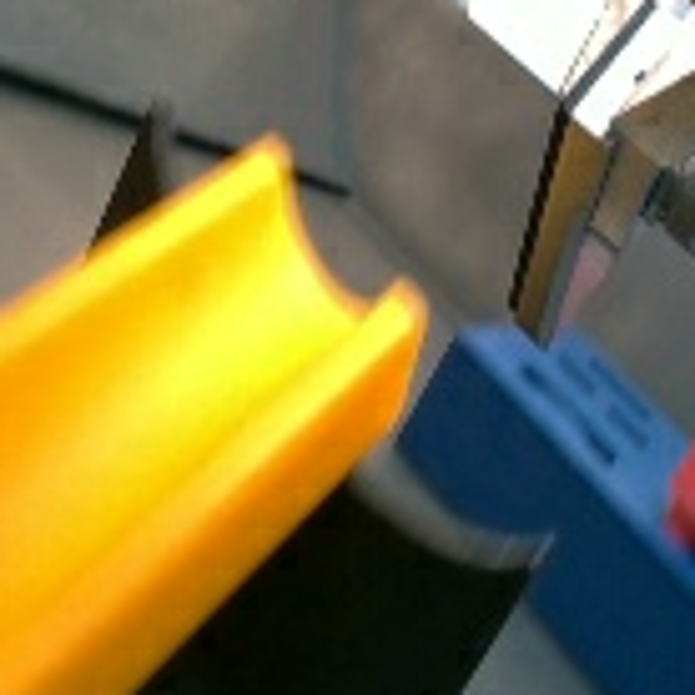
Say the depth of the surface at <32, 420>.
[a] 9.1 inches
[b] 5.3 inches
b
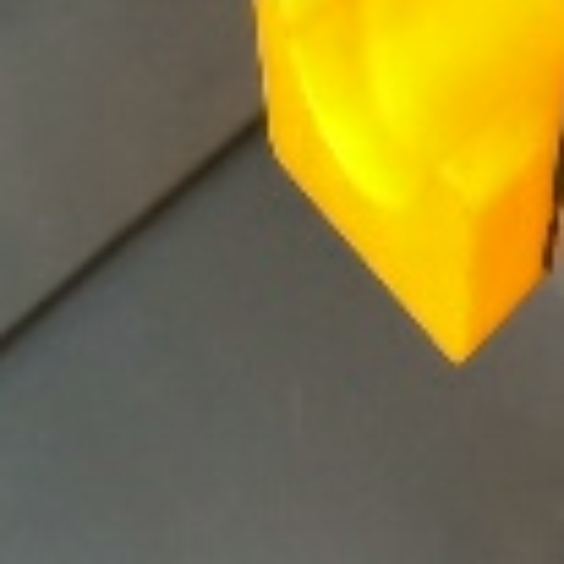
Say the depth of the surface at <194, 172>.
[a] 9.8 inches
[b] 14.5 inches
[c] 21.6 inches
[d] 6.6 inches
b
